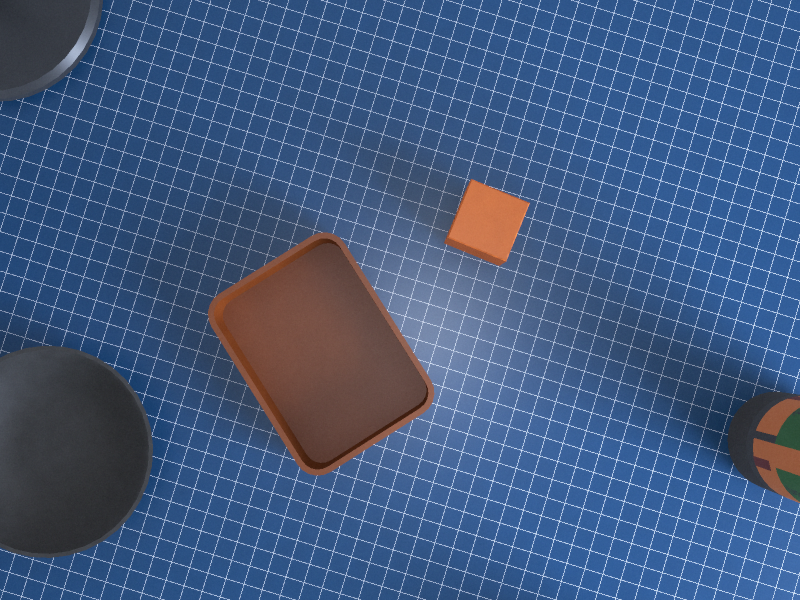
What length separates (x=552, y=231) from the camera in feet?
2.481

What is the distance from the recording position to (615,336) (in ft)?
2.473

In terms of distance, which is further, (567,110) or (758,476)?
(567,110)

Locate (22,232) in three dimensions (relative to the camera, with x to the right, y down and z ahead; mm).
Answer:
(-294, -53, 752)

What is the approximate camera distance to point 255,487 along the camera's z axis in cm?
74.7

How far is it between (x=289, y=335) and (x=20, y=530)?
0.247 m

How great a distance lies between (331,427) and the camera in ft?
2.448

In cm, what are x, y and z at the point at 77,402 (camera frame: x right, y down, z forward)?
(-24.8, 7.9, 74.4)

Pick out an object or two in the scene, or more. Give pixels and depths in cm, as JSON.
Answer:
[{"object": "block", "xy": [486, 223], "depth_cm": 70.9}, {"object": "tray", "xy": [321, 353], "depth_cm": 74.8}]

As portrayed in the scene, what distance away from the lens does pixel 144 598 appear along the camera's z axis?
74.3 cm

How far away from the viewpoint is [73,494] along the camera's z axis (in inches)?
29.19

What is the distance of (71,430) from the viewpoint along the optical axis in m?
0.743

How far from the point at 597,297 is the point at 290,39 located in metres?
0.315

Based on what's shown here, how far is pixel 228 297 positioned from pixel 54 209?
0.159m

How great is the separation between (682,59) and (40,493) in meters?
0.603

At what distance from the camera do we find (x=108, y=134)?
756 mm
